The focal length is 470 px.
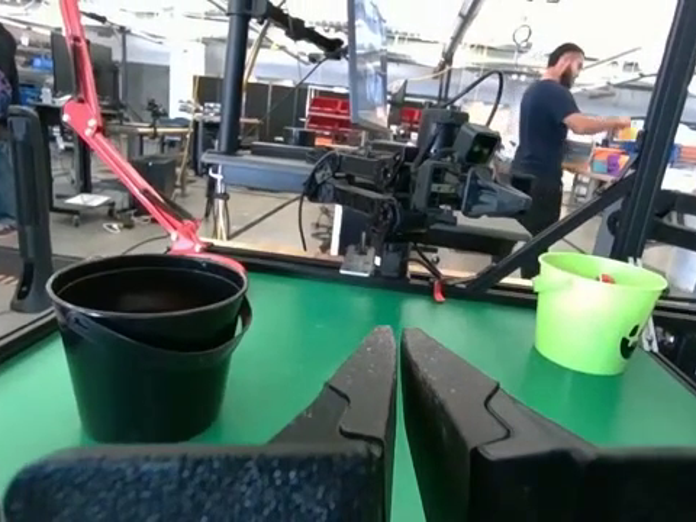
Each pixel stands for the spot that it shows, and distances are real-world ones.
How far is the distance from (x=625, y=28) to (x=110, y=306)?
518.6cm

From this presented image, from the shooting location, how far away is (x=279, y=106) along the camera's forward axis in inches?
199.42

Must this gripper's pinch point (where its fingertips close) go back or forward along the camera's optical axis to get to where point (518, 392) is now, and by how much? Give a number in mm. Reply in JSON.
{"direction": "forward", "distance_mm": 381}

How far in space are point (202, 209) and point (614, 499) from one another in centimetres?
511.0

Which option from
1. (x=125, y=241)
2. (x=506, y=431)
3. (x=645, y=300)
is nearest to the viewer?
(x=506, y=431)

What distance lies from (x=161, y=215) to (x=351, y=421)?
655 millimetres

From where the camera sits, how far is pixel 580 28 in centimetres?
434.2

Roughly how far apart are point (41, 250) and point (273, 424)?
2592 millimetres

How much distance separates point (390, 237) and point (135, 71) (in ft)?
16.461

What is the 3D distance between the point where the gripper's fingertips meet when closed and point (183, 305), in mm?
372

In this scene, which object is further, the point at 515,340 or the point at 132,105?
the point at 132,105

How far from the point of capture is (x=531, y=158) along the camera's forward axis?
8.796 ft

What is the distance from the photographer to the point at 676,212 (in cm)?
87.6

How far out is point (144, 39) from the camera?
4.704 meters

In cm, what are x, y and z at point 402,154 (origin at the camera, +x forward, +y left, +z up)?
(69.1, -8.0, 15.6)

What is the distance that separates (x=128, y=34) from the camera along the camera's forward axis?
182.55 inches

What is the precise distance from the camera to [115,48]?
4.769m

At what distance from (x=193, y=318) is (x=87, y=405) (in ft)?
0.365

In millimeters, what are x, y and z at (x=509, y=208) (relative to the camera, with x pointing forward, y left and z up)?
(574, -199, 65)

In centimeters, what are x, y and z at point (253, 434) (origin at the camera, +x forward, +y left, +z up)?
(37.8, 7.6, -14.0)

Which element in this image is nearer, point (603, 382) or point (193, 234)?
point (603, 382)

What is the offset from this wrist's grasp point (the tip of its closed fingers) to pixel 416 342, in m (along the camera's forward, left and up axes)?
(-0.014, -0.002, 0.003)

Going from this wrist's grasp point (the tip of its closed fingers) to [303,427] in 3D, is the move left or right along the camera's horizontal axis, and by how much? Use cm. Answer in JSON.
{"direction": "left", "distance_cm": 1.8}

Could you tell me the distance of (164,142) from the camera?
525.2 cm

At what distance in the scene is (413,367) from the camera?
3.40 inches

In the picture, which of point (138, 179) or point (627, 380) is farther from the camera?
point (138, 179)

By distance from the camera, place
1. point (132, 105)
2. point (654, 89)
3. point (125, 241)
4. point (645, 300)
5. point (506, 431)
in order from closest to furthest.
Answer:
point (506, 431), point (645, 300), point (654, 89), point (125, 241), point (132, 105)
